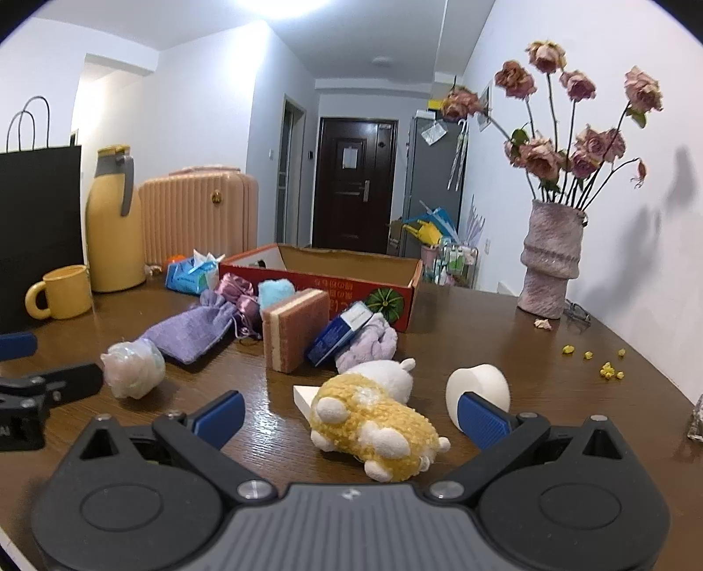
Does the spot at (182, 76) lie farther from the camera than the spot at (335, 113)?

no

What's the additional depth of the spot at (254, 182) compared with the spot at (138, 220)? Use a full sentence.

The distance from the camera to the spot at (254, 182) minus the distance to the spot at (138, 220) comes out to 0.16 meters.

Tell me how far into the scene the spot at (500, 108) sits, measured from the camera. Use a full sentence.

From the viewpoint of this photo, the spot at (500, 108) is 1.58 meters away.

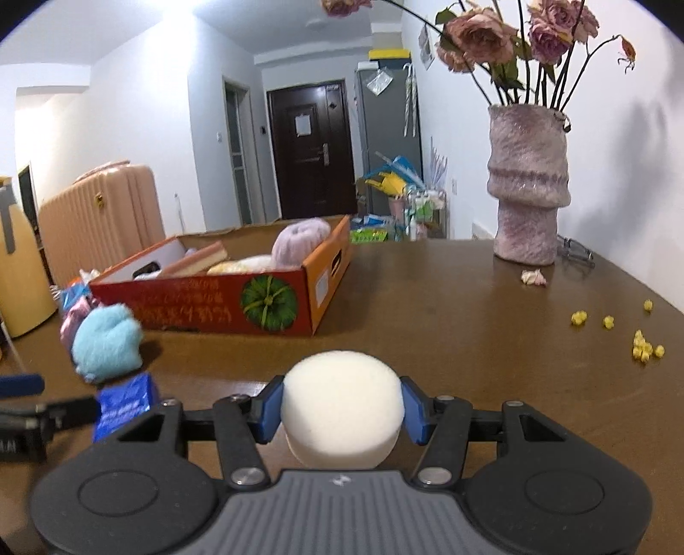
Does the spot at (81, 380) lie farther from the camera than the spot at (291, 191)?

no

What's the additional depth of the spot at (308, 47) compared with the spot at (367, 100)? Use a full sentence.

The distance from the camera to the spot at (308, 47) minus the distance to the spot at (367, 100) comes out to 0.85 meters.

Tell me how far into the scene the spot at (260, 173) sits, measured from the camera. Use a full sentence.

From the viewpoint of this photo, the spot at (260, 173) is 3.95 meters away.

